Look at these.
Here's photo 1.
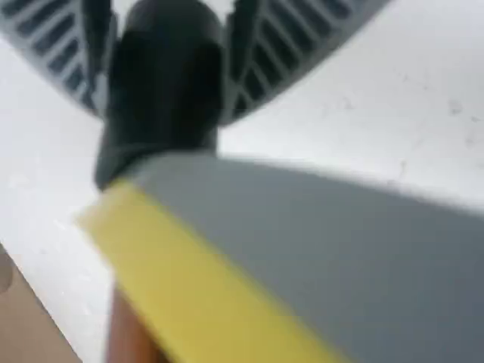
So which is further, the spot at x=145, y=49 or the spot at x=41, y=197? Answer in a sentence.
Between the spot at x=145, y=49 and the spot at x=41, y=197, the more distant from the lens is the spot at x=41, y=197.
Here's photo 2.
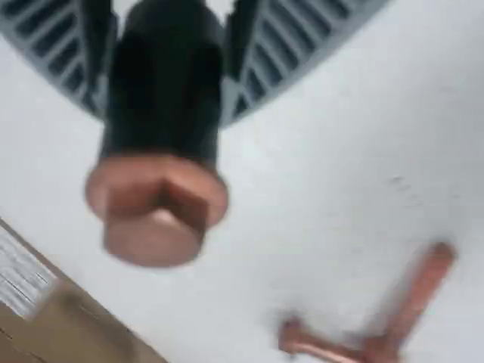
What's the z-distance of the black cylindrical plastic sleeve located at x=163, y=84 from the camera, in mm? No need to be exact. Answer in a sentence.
The black cylindrical plastic sleeve located at x=163, y=84 lies at roughly 99 mm from the camera.
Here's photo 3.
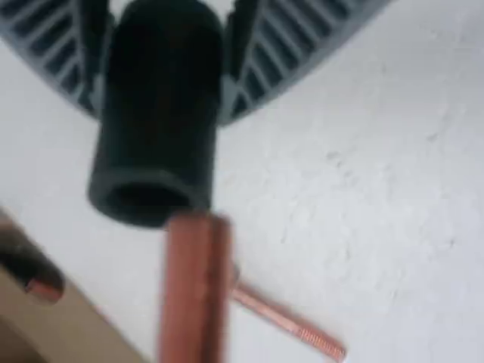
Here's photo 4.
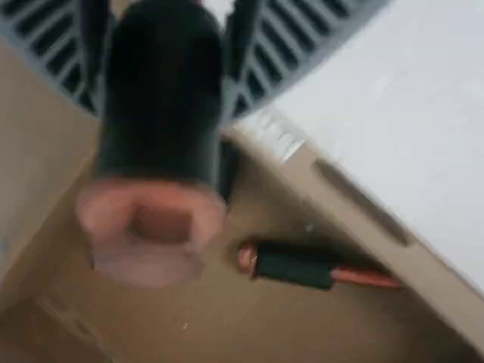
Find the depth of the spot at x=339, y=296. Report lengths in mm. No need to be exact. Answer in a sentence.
The distance from the camera to the spot at x=339, y=296 comes out to 273 mm.
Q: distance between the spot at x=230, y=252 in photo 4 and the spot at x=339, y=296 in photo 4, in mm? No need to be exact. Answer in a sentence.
The spot at x=230, y=252 in photo 4 and the spot at x=339, y=296 in photo 4 are 93 mm apart.
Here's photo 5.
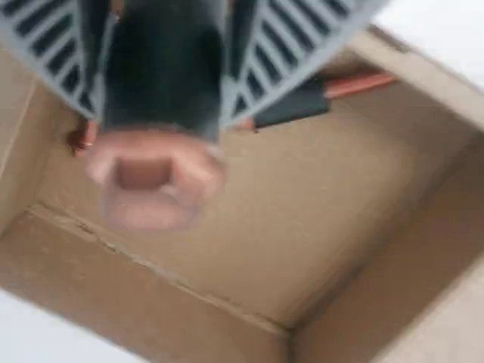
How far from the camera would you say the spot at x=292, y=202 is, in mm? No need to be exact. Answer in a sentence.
Looking through the camera, the spot at x=292, y=202 is about 216 mm away.
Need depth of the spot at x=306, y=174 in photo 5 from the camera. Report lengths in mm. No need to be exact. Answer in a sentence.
The camera sees the spot at x=306, y=174 in photo 5 at a depth of 208 mm.
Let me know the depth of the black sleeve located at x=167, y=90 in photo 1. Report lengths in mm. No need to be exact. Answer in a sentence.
Measured from the camera, the black sleeve located at x=167, y=90 in photo 1 is 98 mm away.
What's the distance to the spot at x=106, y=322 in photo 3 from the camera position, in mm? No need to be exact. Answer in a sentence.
The camera sees the spot at x=106, y=322 in photo 3 at a depth of 224 mm.
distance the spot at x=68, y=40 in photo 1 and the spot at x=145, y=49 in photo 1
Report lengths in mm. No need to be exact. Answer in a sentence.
The Euclidean distance from the spot at x=68, y=40 in photo 1 to the spot at x=145, y=49 in photo 1 measures 21 mm.
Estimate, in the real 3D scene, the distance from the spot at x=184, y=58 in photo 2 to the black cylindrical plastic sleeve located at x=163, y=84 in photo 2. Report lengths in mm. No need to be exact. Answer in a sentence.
The distance separating the spot at x=184, y=58 in photo 2 and the black cylindrical plastic sleeve located at x=163, y=84 in photo 2 is roughly 13 mm.
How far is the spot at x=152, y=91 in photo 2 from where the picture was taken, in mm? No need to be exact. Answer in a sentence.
Along the camera's viewing axis, the spot at x=152, y=91 in photo 2 is 98 mm out.
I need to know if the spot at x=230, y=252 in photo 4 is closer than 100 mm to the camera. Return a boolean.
false
